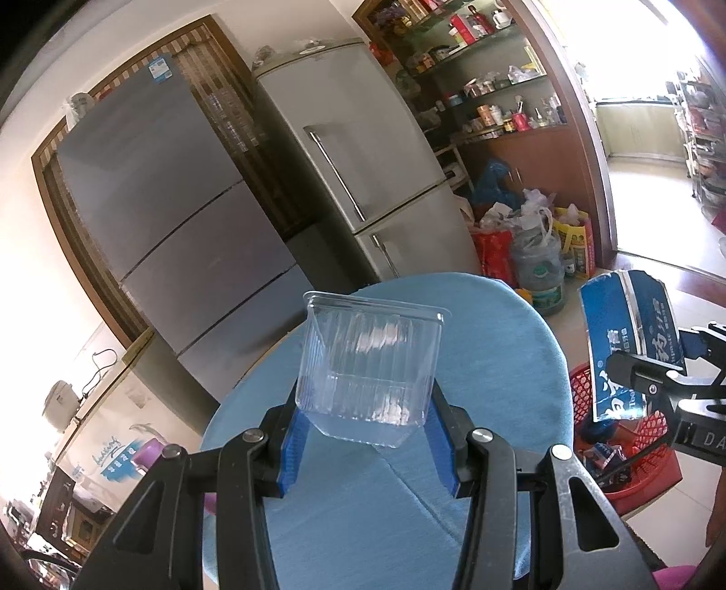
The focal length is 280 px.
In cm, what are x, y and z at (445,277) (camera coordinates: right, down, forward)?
(21.3, -8.3, 68.5)

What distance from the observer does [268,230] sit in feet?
2.764

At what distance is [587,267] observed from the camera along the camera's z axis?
3.478 ft

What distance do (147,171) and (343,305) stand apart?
0.955 m

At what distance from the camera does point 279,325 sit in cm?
94.5

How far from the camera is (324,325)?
0.098 metres

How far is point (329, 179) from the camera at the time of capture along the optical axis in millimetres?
903

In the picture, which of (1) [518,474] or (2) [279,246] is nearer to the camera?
(1) [518,474]

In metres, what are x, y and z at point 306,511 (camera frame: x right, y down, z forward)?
(-0.083, 0.302, 0.335)

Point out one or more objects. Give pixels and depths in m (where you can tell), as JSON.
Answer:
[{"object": "blue-clothed round table", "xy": [499, 345], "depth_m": 0.422}, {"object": "clear ribbed plastic tub", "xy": [370, 363]}]

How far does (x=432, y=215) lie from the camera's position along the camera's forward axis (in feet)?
3.583

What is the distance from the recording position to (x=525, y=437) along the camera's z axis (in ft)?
0.912

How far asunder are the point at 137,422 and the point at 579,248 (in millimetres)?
2169

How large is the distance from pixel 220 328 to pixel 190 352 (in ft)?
0.482

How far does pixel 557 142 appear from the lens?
0.910m

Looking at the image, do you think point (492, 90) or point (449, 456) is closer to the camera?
point (449, 456)

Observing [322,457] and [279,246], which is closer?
[322,457]

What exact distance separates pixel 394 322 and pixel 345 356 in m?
0.020
